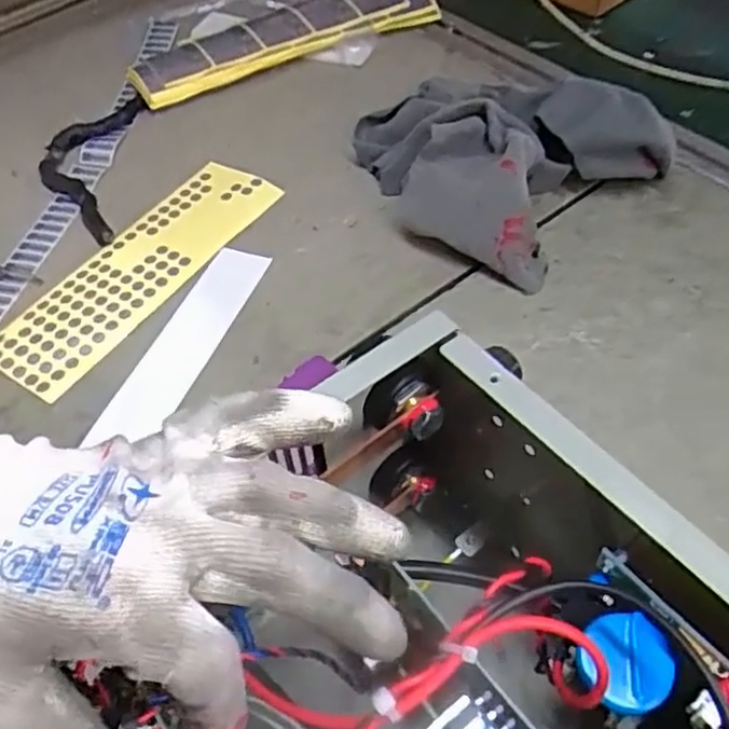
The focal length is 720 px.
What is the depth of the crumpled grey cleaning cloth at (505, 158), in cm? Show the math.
Opposite edges: (351, 146), (676, 146)
Physical size ≈ 27.0 cm
Apparent size = 676 - 351 = 325 px
Distance = focal length × physical size / apparent size = 720 × 27.0 / 325 = 59.8 cm
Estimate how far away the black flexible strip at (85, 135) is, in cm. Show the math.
Opposite edges: (138, 95), (100, 246)
Physical size ≈ 13.6 cm
Apparent size = √((138 - 100)² + (246 - 95)²) = 156 px
Distance = focal length × physical size / apparent size = 720 × 13.6 / 156 = 62.8 cm
